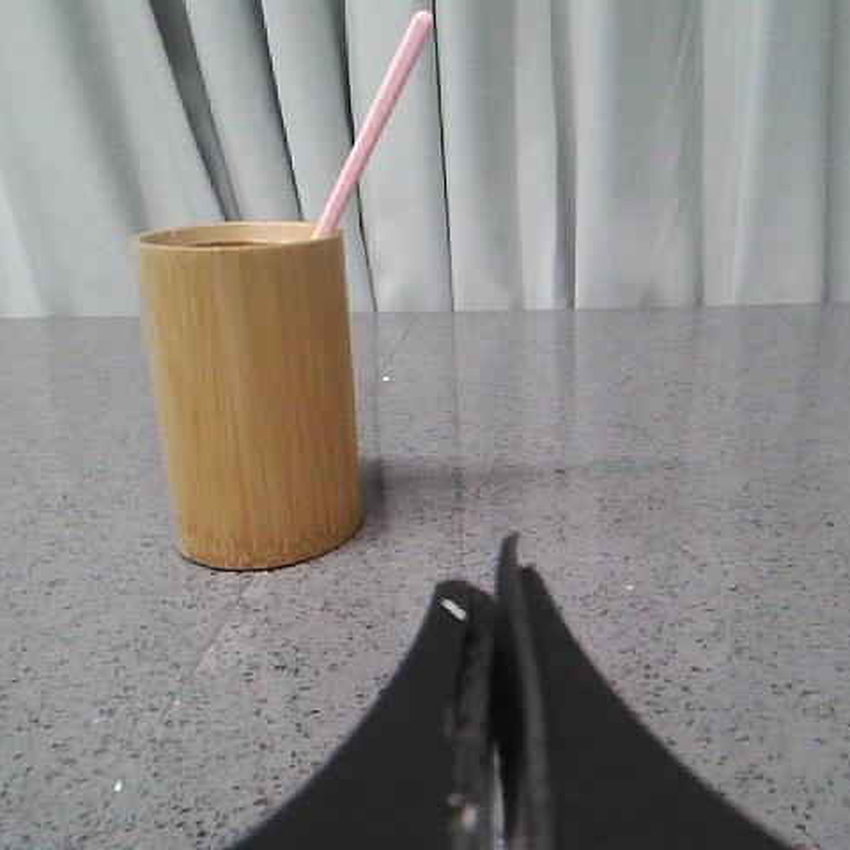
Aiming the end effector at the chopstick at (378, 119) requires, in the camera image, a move up.
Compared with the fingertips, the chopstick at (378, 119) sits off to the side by 4.2 cm to the left.
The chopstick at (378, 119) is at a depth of 33.6 cm.
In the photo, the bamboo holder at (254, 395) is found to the left of the gripper.
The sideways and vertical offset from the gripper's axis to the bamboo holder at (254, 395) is 8.8 cm to the left and 4.2 cm down.
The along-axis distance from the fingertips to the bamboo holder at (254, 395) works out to 21.2 cm.
